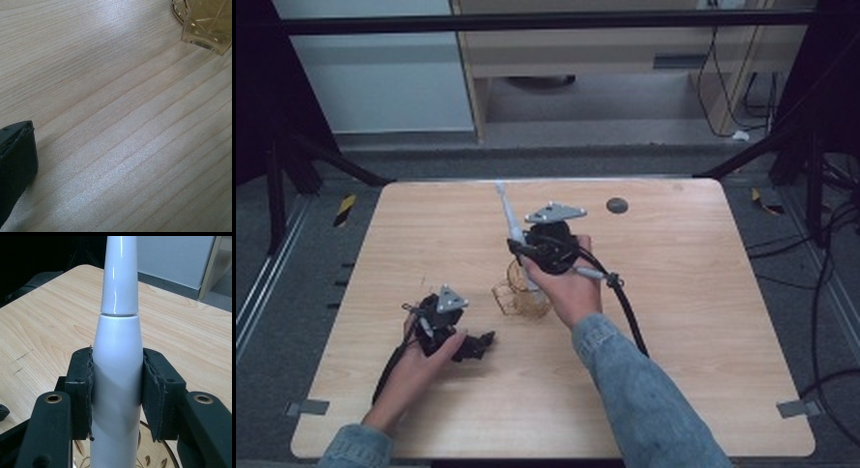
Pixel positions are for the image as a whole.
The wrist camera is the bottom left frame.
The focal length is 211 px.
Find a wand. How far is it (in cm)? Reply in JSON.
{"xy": [117, 356], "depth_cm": 8.4}
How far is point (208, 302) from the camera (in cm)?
129.3
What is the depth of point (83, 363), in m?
0.088
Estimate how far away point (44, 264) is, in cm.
150.7
